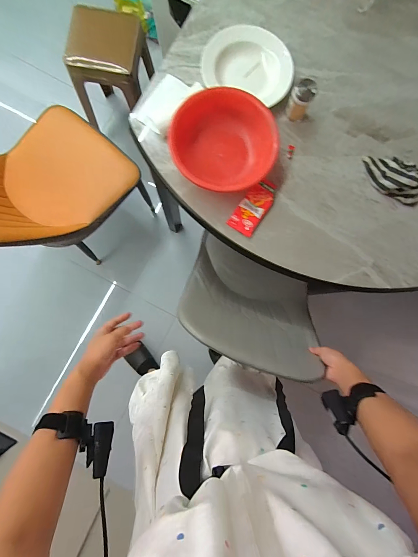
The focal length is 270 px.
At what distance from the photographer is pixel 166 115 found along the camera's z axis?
0.61 m

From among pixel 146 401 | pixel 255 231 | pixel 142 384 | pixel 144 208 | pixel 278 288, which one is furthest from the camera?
pixel 144 208

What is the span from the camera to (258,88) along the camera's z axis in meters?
0.65

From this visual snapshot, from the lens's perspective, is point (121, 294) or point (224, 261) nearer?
point (224, 261)

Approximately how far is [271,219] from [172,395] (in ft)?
1.61

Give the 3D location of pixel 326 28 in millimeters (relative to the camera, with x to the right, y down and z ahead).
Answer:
(296, -629, 679)

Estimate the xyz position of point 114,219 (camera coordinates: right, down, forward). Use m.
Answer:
(-0.448, -0.279, 1.280)

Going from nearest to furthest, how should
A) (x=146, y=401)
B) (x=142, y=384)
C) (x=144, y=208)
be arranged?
1. (x=146, y=401)
2. (x=142, y=384)
3. (x=144, y=208)

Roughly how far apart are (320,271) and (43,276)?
159.5 cm

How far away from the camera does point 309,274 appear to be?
626 mm

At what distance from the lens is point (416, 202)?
638mm

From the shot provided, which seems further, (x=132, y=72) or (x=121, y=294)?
(x=121, y=294)

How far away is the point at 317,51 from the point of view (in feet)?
2.23

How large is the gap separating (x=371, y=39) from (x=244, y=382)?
0.92 meters

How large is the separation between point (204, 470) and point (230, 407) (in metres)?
0.14

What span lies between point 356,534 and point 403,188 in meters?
0.67

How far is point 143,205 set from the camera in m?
1.29

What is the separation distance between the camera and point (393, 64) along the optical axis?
674 mm

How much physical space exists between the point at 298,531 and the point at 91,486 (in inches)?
44.62

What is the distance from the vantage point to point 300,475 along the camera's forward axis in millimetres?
283

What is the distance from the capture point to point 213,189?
23.18 inches

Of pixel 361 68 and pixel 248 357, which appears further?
pixel 361 68

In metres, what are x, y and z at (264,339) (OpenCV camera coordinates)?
(0.131, 0.143, 0.636)
